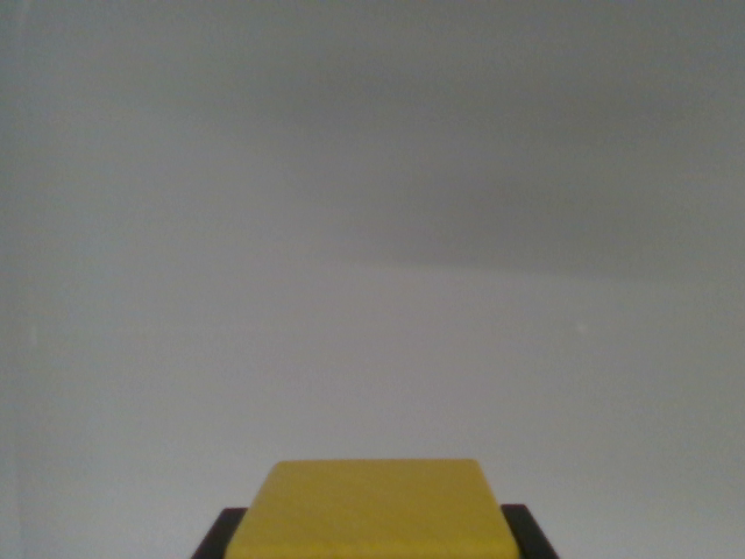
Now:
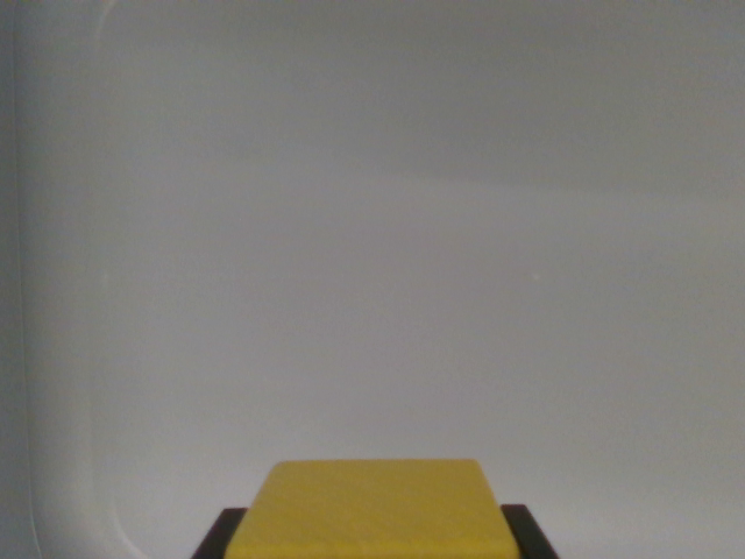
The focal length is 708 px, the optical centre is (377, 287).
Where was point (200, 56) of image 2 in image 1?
[151, 45]
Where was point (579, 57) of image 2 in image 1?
[639, 45]
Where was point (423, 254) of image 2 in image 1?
[438, 298]
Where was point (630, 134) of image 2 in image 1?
[705, 144]
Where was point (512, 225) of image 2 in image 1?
[553, 260]
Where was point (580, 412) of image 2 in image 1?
[641, 500]
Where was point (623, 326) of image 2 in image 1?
[696, 389]
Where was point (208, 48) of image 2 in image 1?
[162, 34]
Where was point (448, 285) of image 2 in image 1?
[471, 338]
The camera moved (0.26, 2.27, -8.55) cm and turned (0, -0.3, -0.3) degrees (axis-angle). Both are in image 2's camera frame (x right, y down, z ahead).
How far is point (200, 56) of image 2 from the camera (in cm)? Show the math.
In image 1: (151, 45)
Lens distortion: small
With the camera's turn undone = (151, 45) rotated by (0, 0.3, 0.3) degrees = (156, 44)
Shift in x = 156 − 200 = -44 px
Pixels from centre = 156 − 377 = -221 px
Depth = (focal length × move right − pixels from centre × move ahead) ÷ shift = (708 × 0.26 − (-221) × (-8.55)) ÷ (-44) = (184.08 − 1889.55) ÷ (-44) = -1705.47 ÷ (-44) = 38.8 cm
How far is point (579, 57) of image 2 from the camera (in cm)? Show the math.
In image 1: (639, 45)
Lens distortion: small
With the camera's turn undone = (639, 45) rotated by (0, 0.3, 0.3) degrees = (644, 46)
Shift in x = 644 − 579 = 65 px
Pixels from centre = 644 − 377 = 267 px
Depth = (focal length × move right − pixels from centre × move ahead) ÷ shift = (708 × 0.26 − 267 × (-8.55)) ÷ 65 = (184.08 − (-2282.85)) ÷ 65 = 2466.93 ÷ 65 = 38.0 cm
